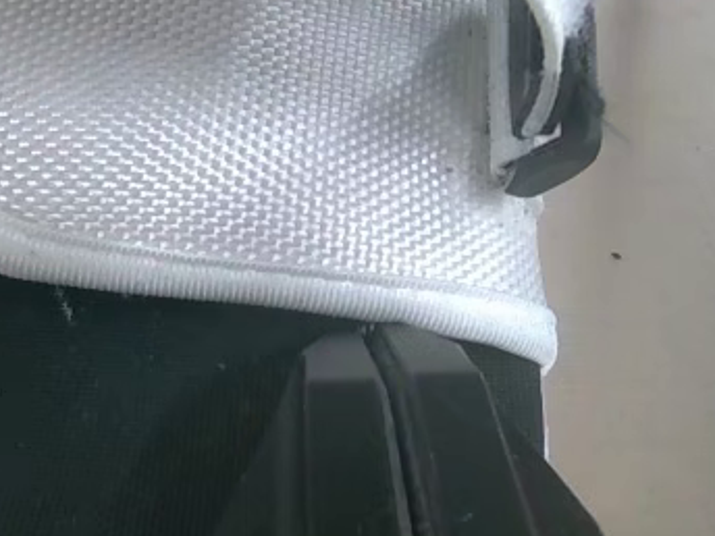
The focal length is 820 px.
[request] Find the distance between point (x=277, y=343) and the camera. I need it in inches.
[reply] 3.8 inches
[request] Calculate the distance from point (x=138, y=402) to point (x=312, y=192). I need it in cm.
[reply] 3.2 centimeters
